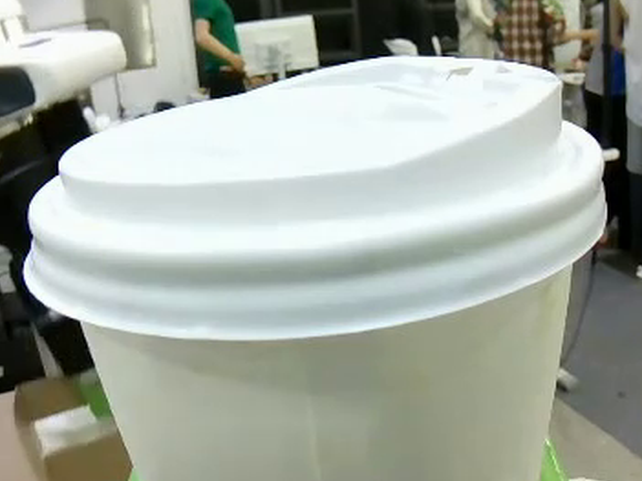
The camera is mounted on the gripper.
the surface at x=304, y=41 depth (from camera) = 4.93 m.
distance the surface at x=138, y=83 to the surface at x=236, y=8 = 1.17 m.
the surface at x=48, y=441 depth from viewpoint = 0.79 m.
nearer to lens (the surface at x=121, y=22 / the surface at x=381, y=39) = The surface at x=121, y=22.
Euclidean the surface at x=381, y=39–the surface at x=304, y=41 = 1.82 m.
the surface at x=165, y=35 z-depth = 5.86 m.
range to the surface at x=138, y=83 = 5.88 m.
